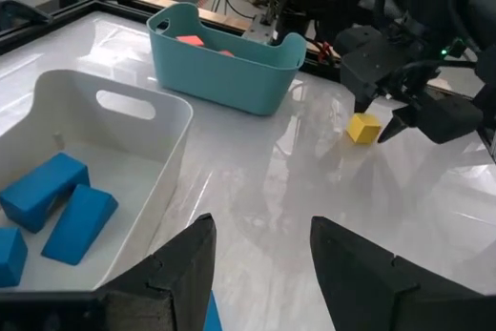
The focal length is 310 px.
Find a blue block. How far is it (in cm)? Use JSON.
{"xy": [27, 198], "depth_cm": 23.5}
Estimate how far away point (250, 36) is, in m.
0.541
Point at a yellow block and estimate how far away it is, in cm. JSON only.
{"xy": [363, 124], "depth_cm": 42.5}
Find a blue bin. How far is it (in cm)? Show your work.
Position in the image: (243, 81)
Endpoints: (151, 39), (293, 78)
Size in the image = sqrt((293 - 151)^2 + (78 - 39)^2) = 147 px
Physical size: about 18.9 cm
Depth = focal length * physical size / size in the image = 310 * 18.9 / 147 = 39.9 cm
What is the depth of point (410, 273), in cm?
6.6
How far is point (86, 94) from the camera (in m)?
0.298
